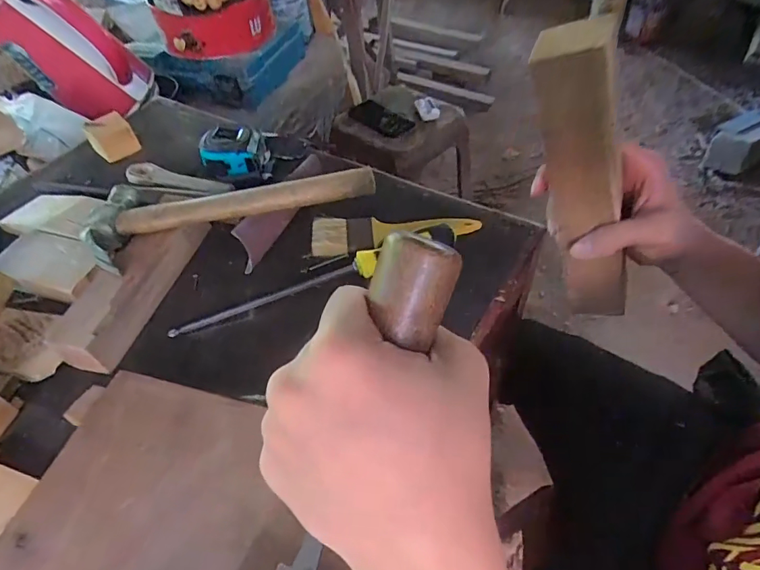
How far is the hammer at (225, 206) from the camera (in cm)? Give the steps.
Edges: (93, 253), (369, 168)
Physical size across the view: about 29.4 cm
Size in pixels = sqrt((369 - 93)^2 + (253 - 168)^2) = 289 px
Focal length: about 460 px
Distance = focal length * physical size / size in pixels = 460 * 29.4 / 289 = 46.8 cm
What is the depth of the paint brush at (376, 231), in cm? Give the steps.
Edges: (311, 229), (480, 229)
Physical size across the view: about 18.1 cm
Size in pixels = 480 - 311 = 169 px
Distance = focal length * physical size / size in pixels = 460 * 18.1 / 169 = 49.3 cm
